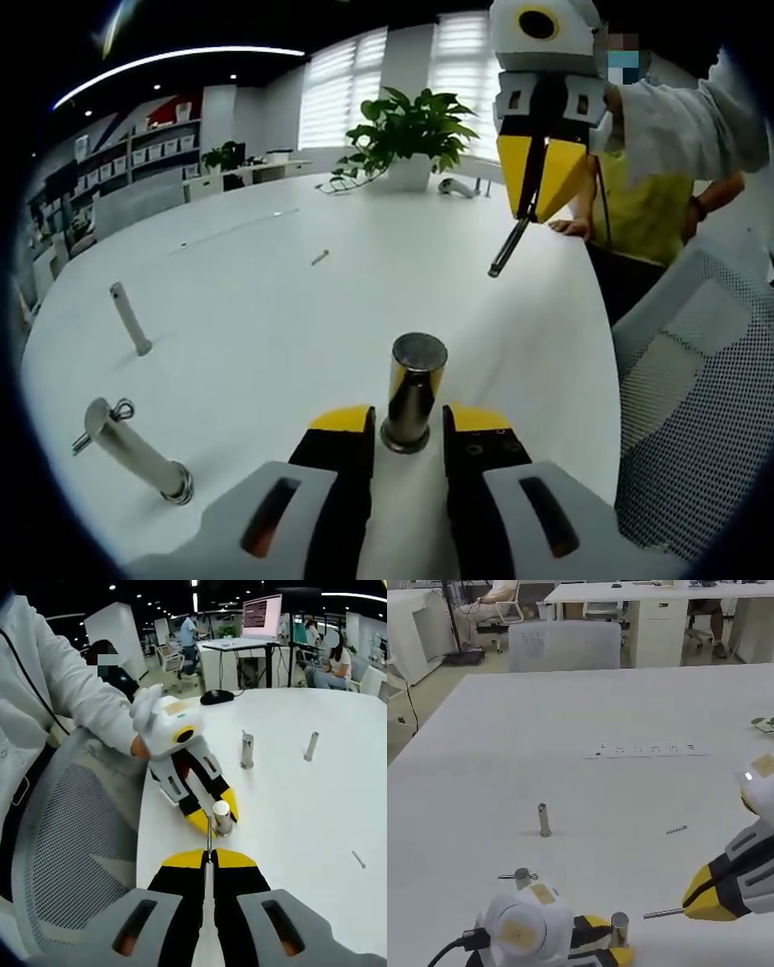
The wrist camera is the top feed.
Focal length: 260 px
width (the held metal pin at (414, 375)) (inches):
0.7
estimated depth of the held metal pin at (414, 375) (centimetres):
8.5
